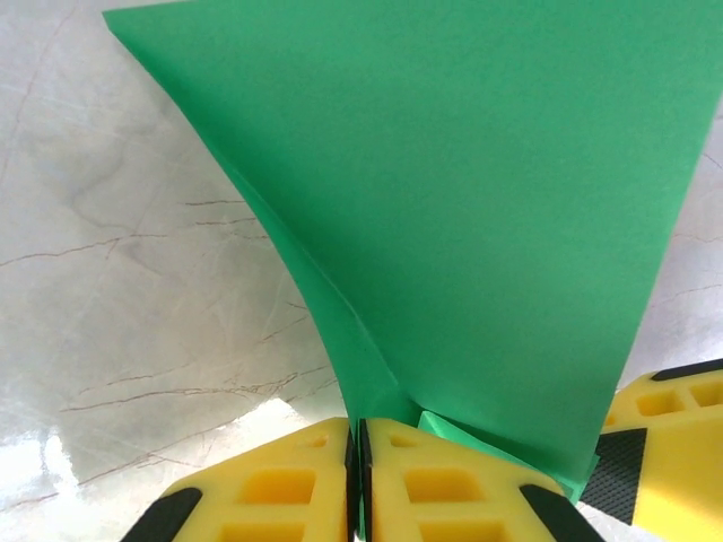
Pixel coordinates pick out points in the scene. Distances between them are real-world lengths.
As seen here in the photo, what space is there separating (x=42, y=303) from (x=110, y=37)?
0.052 m

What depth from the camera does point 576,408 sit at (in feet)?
0.302

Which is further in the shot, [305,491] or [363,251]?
[363,251]

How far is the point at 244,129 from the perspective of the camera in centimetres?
8.7

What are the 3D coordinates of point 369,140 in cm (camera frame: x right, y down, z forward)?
(0.3, -2.4, 8.0)

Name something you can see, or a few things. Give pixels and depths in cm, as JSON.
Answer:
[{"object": "green paper plane", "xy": [452, 203], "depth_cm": 8.0}]

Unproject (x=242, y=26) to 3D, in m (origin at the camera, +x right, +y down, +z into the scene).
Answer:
(-0.019, -0.042, 0.074)

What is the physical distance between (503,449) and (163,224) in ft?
0.309

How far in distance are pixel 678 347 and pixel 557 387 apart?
123 millimetres

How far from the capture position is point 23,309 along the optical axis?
0.085 meters

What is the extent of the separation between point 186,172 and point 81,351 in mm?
43

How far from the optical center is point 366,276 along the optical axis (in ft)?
0.316

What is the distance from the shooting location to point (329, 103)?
0.256 ft

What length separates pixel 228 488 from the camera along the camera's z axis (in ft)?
0.207

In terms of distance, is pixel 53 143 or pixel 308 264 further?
pixel 308 264

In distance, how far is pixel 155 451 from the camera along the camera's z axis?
10.0cm

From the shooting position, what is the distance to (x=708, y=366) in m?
0.123

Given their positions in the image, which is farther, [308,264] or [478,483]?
[308,264]
